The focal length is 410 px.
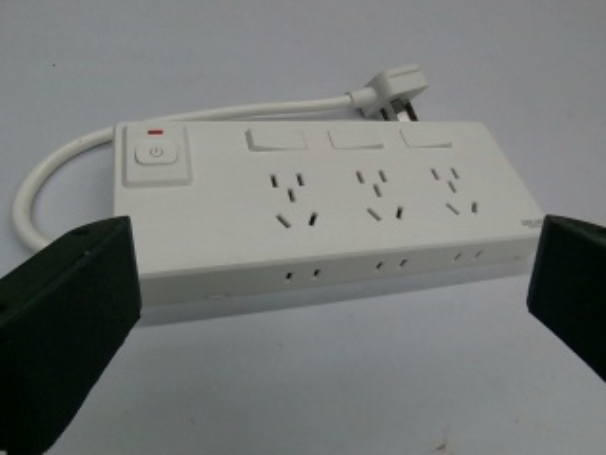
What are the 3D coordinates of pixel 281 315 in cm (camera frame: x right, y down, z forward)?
(-1.0, 3.9, 18.1)

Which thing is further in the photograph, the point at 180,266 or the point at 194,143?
the point at 194,143

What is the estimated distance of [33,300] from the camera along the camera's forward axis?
63mm

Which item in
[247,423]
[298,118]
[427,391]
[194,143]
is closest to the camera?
[247,423]

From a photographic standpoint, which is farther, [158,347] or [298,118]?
[298,118]

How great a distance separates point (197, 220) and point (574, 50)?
0.414 metres

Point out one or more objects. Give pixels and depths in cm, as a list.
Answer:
- power strip (313, 215): 18.7 cm

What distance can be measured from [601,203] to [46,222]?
1.060 ft

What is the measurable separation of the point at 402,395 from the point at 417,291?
0.052 metres

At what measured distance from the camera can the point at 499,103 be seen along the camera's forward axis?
311 millimetres

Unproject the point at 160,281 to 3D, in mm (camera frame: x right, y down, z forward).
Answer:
(-55, 21, 158)

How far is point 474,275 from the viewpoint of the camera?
213 mm

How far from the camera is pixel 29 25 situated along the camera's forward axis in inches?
10.08

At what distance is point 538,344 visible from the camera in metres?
0.197

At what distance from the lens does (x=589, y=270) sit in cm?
7.8

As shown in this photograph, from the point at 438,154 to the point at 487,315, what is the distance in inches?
3.49

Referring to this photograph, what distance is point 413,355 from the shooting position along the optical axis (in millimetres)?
182

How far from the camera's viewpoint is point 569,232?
0.083 metres
